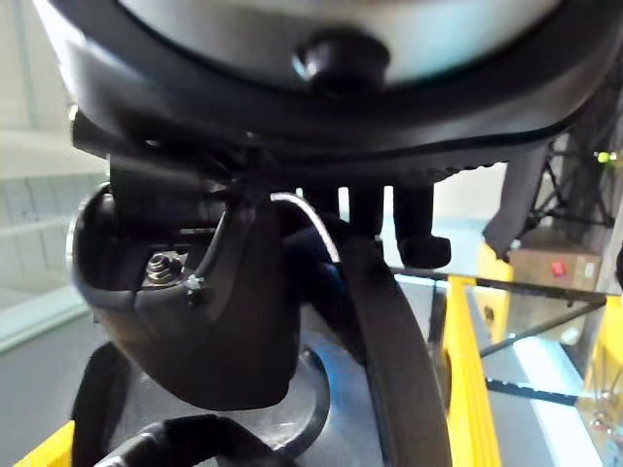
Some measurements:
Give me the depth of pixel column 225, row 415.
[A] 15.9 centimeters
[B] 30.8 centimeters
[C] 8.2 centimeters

[C] 8.2 centimeters

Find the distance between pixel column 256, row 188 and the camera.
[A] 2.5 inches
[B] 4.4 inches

[A] 2.5 inches

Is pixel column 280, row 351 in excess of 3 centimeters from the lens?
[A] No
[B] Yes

[B] Yes

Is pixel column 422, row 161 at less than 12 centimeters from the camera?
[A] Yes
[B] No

[A] Yes

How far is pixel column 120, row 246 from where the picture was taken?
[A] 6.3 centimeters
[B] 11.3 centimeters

[A] 6.3 centimeters

